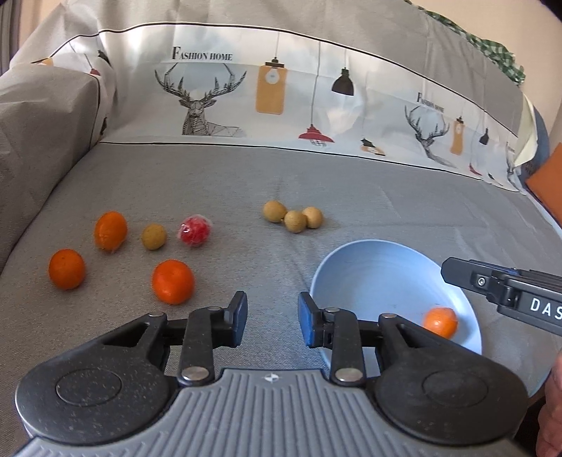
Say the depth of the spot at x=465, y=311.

Estimated at 9.0 inches.

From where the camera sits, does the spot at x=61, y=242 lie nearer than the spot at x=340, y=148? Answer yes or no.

Yes

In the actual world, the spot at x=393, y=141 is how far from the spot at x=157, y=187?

About 22.5 inches, straight-line.

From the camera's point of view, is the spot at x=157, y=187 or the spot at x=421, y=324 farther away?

The spot at x=157, y=187 is deeper.

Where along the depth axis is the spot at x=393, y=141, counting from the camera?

Approximately 23.7 inches.

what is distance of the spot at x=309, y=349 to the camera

Close to 8.0 inches.

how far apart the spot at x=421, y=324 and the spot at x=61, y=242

My estimate is 15.4 inches.

